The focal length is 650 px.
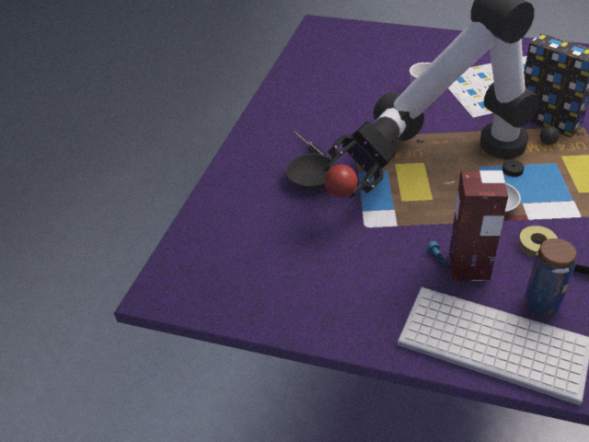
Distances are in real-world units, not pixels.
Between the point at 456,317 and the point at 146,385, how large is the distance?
1066 mm

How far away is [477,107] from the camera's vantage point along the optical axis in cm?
159.3

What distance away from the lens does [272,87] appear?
67.37 inches

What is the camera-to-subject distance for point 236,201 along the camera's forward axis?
1.396 m

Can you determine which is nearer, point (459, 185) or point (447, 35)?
point (459, 185)

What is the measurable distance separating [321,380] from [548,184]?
2.773 ft

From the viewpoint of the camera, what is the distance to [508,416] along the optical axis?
171.3 cm

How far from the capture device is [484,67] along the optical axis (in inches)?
67.88

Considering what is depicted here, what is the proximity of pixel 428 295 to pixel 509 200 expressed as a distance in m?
0.326

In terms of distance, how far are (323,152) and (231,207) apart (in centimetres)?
25.2

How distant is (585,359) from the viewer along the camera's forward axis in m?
1.038

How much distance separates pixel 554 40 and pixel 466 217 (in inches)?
23.36

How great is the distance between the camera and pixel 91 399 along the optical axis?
1848 millimetres

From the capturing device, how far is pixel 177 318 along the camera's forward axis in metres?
1.178

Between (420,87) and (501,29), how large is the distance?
0.756ft

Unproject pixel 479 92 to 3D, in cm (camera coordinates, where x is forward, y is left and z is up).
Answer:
(164.0, -47.3, 32.8)

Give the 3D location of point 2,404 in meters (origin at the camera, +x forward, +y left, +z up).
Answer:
(1.856, 0.809, -0.510)

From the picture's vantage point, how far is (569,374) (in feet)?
3.350

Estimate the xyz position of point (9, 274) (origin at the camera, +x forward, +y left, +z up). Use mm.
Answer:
(2216, 943, -179)
